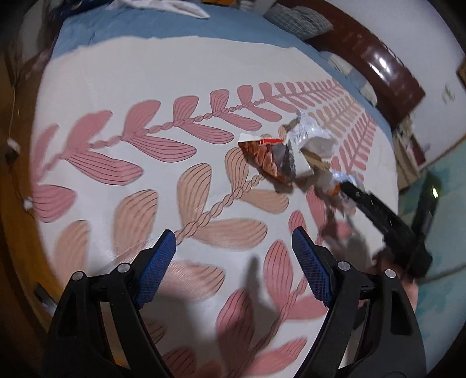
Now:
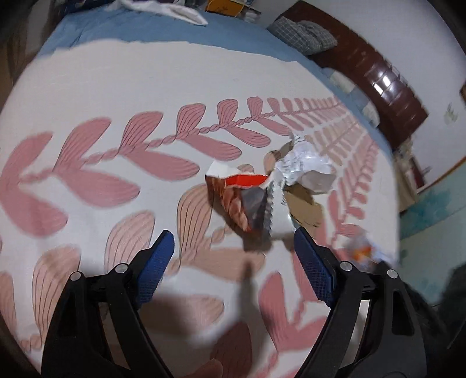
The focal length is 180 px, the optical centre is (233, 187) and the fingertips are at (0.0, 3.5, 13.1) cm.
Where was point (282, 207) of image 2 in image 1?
[301, 156]
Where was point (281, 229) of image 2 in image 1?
[303, 171]
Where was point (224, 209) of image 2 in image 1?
[257, 164]
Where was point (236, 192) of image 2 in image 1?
[269, 148]
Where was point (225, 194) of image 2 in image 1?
[260, 150]
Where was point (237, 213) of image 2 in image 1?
[270, 163]
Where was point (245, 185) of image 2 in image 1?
[273, 142]
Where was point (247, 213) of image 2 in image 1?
[276, 162]
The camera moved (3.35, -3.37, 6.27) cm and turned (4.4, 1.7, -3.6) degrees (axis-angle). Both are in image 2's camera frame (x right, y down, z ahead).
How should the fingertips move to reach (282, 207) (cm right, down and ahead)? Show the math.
Same point in image 1: (301, 156)
Lens distortion: small
Without the rotation = (301, 156) rotated by (-4.4, -1.7, 3.6) degrees = (296, 174)
Parallax in y = 174 - 207 = -33 px
Pixels from centre = 174 - 187 = -13 px
Depth = (focal length × move down - pixels from centre × move ahead) / parallax = (180 × (-3.37) - (-13) × 6.27) / (-33) = (-606.6 - (-81.51)) / (-33) = -525.09 / (-33) = 15.9 cm
Right of the camera ≈ 4.5 cm
Down from the camera ≈ 1.8 cm
Offset = (right, down, depth) - fingertips = (4.5, 1.8, 15.9) - (0.0, 3.5, 13.1) = (4.5, -1.7, 2.8) cm
If I closed now, would that point be between the fingertips? no
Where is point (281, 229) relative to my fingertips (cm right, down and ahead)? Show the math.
Same point in image 1: (303, 171)
Lens distortion: too large to triangulate
Depth ≈ 14.3 cm
Right of the camera ≈ 4.0 cm
Down from the camera ≈ 3.5 cm
Offset = (right, down, depth) - fingertips = (4.0, 3.5, 14.3) - (0.0, 3.5, 13.1) = (4.0, 0.0, 1.2) cm
If I closed now, would that point be between the fingertips? maybe
